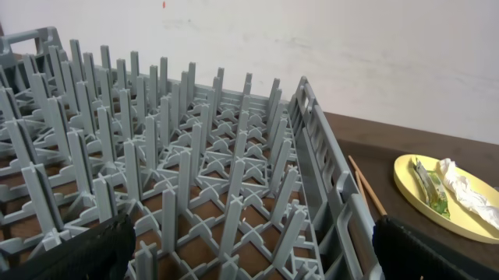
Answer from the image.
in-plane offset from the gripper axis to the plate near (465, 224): right: 308 mm; down: 195 mm
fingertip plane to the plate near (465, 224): 200 mm
